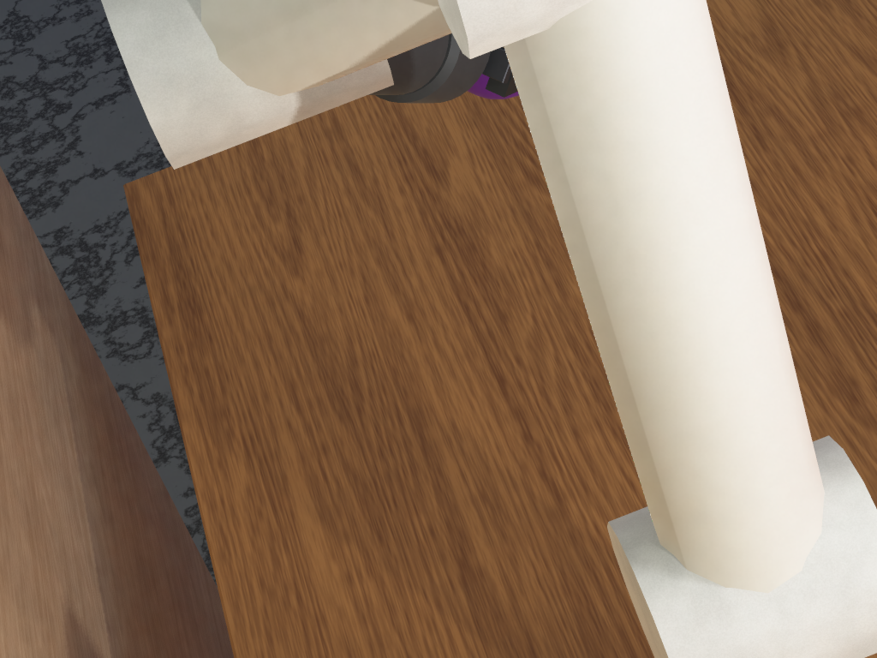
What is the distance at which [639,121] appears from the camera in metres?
0.77

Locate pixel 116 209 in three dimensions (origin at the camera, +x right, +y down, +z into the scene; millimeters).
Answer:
(-435, -161, 2843)

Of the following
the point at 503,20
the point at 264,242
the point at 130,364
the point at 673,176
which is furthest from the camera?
the point at 130,364

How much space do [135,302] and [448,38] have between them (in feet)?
5.36

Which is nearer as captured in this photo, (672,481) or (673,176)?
(673,176)

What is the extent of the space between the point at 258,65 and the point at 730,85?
0.71 metres

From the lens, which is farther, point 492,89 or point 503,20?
point 492,89

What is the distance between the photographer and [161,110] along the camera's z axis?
937mm

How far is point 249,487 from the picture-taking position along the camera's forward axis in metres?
1.38

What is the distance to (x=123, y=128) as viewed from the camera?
9.809 feet

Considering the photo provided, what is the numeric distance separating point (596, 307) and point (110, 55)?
94.54 inches

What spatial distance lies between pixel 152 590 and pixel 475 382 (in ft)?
1.19

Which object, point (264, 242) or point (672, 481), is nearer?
point (672, 481)

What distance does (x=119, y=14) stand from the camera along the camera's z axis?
931 mm

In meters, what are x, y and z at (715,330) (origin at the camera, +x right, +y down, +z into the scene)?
(0.110, 0.001, 0.837)

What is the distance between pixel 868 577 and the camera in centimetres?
92.6

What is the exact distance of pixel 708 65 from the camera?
78.4 cm

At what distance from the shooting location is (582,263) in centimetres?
83.5

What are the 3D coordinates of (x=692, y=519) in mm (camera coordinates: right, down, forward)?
(109, 82, 904)

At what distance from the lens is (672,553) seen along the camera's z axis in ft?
3.06

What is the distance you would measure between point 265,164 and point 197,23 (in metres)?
0.72

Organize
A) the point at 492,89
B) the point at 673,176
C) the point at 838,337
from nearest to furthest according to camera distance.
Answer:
the point at 673,176 < the point at 492,89 < the point at 838,337

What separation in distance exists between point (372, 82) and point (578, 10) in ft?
0.77
